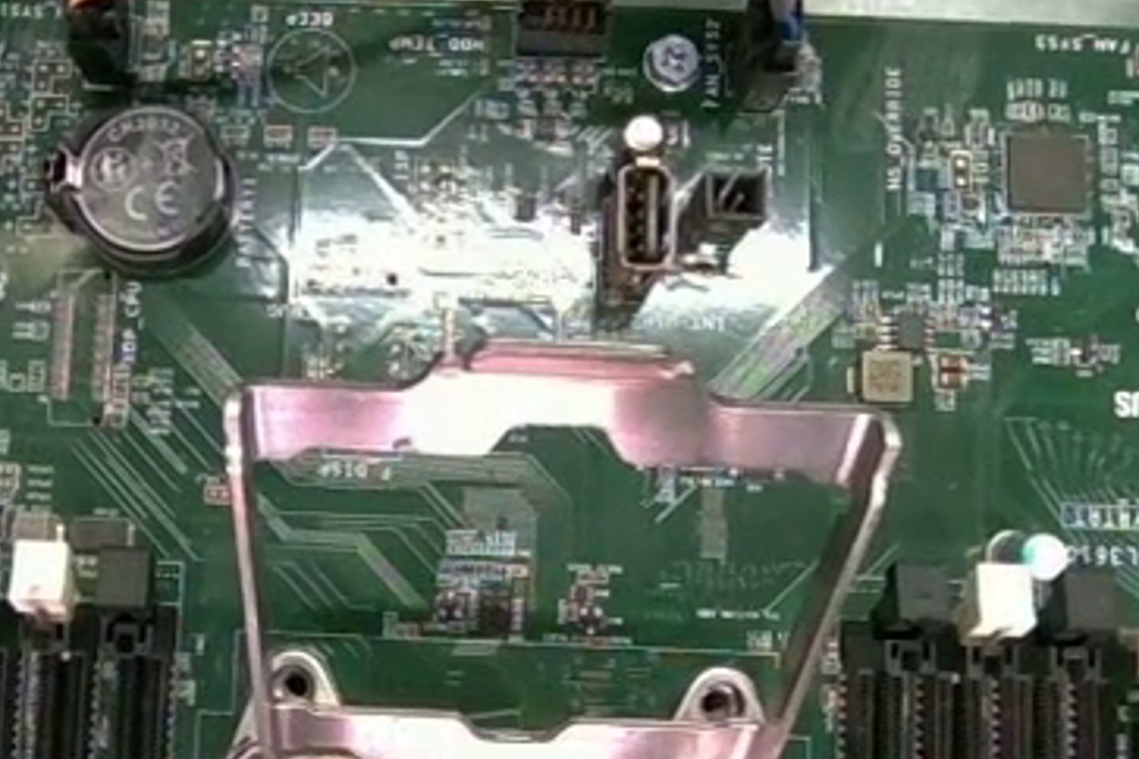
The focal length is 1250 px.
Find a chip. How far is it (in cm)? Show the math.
Pixel: (1046, 161)
Opposite edges: (1008, 174), (1090, 174)
Apparent span = 1090 - 1008 = 82 px
Physical span ~ 1.1 cm
Distance from the camera = focal length * physical span / apparent span = 1250 * 1.1 / 82 = 16.8 cm
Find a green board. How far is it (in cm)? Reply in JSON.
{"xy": [418, 164], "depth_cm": 17.1}
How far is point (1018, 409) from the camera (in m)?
0.166
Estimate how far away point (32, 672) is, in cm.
16.0
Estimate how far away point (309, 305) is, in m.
0.169
